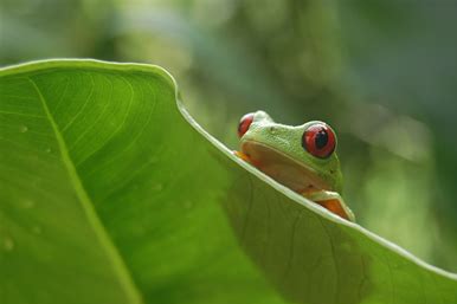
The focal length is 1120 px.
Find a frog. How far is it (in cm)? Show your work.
Location: (296, 157)
Edges: (240, 118), (354, 217)
Apparent size = sqrt((354 - 240)^2 + (217 - 118)^2) = 151 px
Actual size: about 3.0 cm
Depth = focal length * actual size / apparent size = 1120 * 3.0 / 151 = 22.3 cm
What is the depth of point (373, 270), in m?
0.157
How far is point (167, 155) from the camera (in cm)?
15.2
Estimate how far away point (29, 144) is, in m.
0.152
